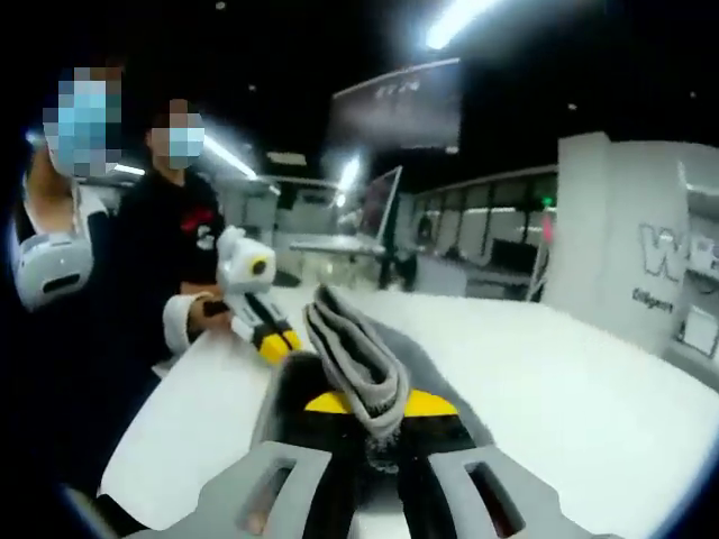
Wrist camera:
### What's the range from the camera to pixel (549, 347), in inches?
17.7 in

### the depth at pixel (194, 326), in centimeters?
31.1 cm

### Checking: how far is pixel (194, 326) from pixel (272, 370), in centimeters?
17.5 cm

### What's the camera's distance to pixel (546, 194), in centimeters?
292.9 cm

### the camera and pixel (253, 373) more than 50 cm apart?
no

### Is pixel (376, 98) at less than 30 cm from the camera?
no

